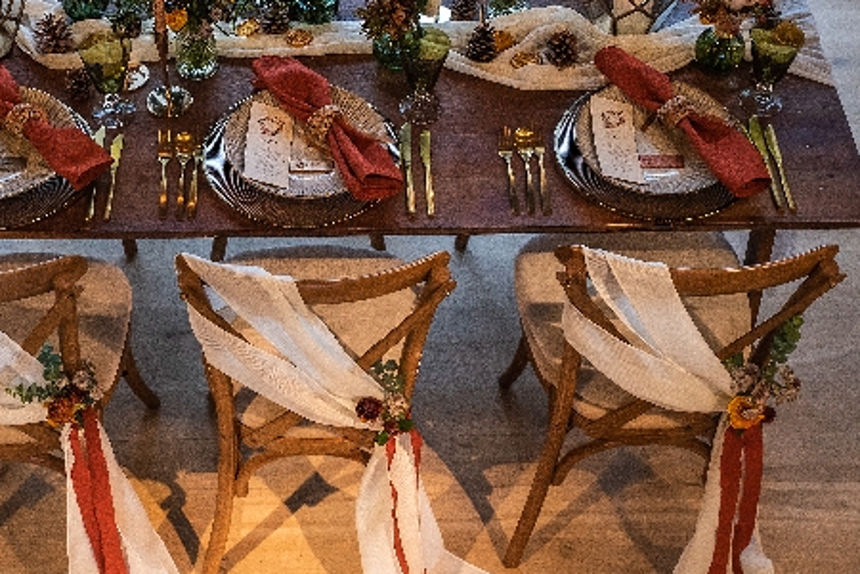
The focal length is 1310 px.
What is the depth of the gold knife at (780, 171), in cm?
245.5
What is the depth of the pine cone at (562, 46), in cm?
260.7
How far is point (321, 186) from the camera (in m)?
2.387
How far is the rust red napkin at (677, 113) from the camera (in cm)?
241.2
